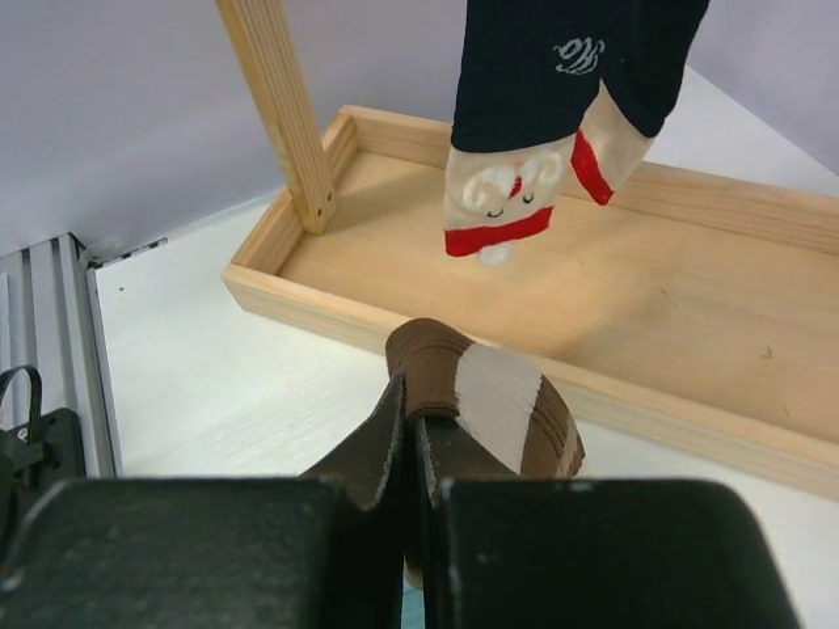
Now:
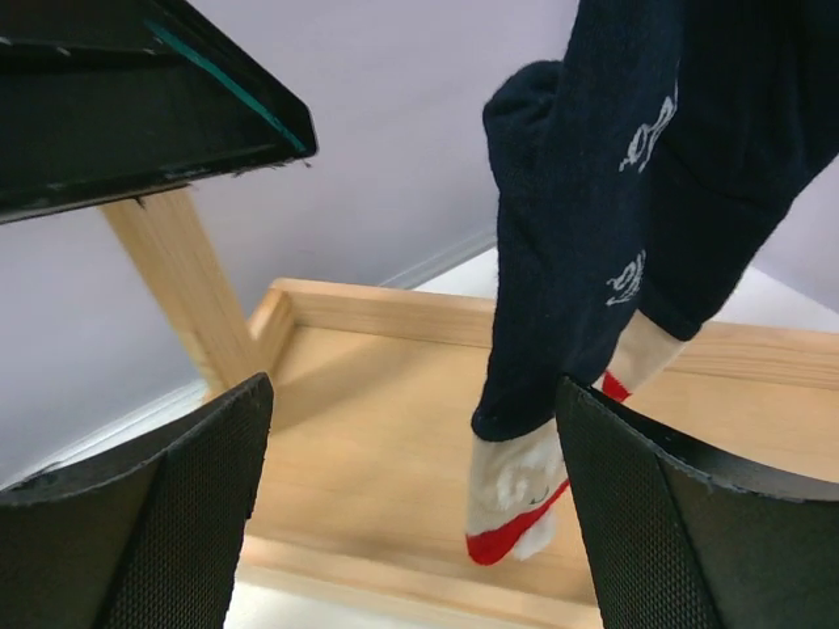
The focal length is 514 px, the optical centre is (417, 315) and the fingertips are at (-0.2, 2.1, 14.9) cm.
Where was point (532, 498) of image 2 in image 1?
[489, 210]
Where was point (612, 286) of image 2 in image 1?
[558, 53]
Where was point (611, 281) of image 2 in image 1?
[556, 47]
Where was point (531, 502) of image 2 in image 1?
[488, 214]
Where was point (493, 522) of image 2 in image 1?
[462, 222]
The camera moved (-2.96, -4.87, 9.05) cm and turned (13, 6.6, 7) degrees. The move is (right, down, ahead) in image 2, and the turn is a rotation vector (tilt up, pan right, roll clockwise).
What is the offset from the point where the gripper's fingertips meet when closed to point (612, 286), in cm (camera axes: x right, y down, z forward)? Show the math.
Same point in image 1: (558, 53)
Lens distortion: small
With the camera's turn undone = (558, 53) rotated by (-13, -6.6, -7) degrees = (464, 180)
Shift in x = 464 − 612 = -148 px
Pixels from centre = 464 − 417 = 47 px
Depth = (focal length × move right − pixels from centre × move ahead) / shift = (514 × (-2.96) − 47 × 9.05) / (-148) = (-1521.44 − 425.35) / (-148) = -1946.79 / (-148) = 13.2 cm
Right of the camera = (x − centre x) × depth / focal length = (612 − 417) × 13.2 / 514 = 5.0 cm
Down from the camera = (y − centre y) × depth / focal length = (286 − 315) × 13.2 / 514 = -0.7 cm
Offset = (right, down, depth) − fingertips = (5.0, -0.7, 13.2) − (-0.2, 2.1, 14.9) = (5.2, -2.8, -1.7) cm
Between the fingers? no
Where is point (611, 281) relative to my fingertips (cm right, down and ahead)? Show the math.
Same point in image 1: (556, 47)
Lens distortion: small
With the camera's turn undone = (556, 47) rotated by (-13, -6.6, -7) degrees = (462, 176)
Shift in x = 462 − 611 = -149 px
Pixels from centre = 462 − 417 = 45 px
Depth = (focal length × move right − pixels from centre × move ahead) / shift = (514 × (-2.96) − 45 × 9.05) / (-149) = (-1521.44 − 407.25) / (-149) = -1928.69 / (-149) = 12.9 cm
Right of the camera = (x − centre x) × depth / focal length = (611 − 417) × 12.9 / 514 = 4.9 cm
Down from the camera = (y − centre y) × depth / focal length = (281 − 315) × 12.9 / 514 = -0.9 cm
Offset = (right, down, depth) − fingertips = (4.9, -0.9, 12.9) − (-0.2, 2.1, 14.9) = (5.1, -3.0, -2.0) cm
Between the fingers? no
